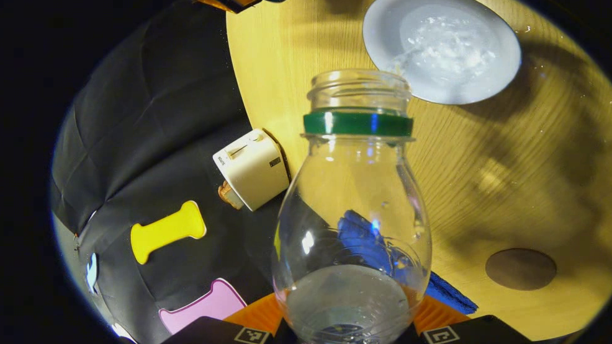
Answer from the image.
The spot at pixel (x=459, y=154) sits 12 cm from the camera.
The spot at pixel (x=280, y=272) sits 7 cm from the camera.
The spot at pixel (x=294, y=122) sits 32 cm from the camera.
